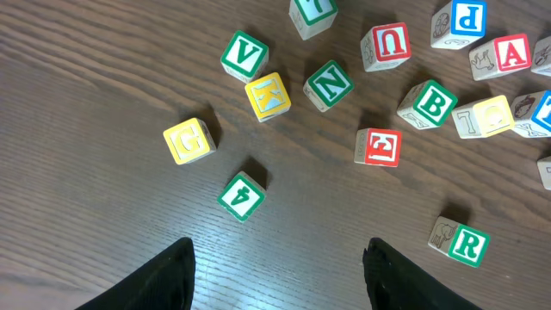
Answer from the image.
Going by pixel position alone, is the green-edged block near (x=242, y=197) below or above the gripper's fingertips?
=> In the photo, the green-edged block near (x=242, y=197) is above the gripper's fingertips.
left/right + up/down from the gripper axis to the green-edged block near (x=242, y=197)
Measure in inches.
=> Move 1.1 inches to the left and 2.3 inches down.
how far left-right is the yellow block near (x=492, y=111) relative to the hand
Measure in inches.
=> Roughly 7.2 inches to the right.
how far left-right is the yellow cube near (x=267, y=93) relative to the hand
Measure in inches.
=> Roughly 0.3 inches to the left.
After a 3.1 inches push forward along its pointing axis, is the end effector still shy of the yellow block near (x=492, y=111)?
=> Yes
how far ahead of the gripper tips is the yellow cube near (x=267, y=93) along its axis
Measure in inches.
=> 6.2 inches in the pointing direction.
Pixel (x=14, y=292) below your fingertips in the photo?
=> Yes.
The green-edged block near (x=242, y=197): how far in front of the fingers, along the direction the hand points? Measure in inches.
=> The green-edged block near (x=242, y=197) is 4.7 inches ahead.
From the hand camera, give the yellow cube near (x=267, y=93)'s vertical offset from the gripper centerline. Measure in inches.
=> Just 0.7 inches up.
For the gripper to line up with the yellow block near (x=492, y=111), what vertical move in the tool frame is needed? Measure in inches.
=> Estimate: 0.1 inches up.
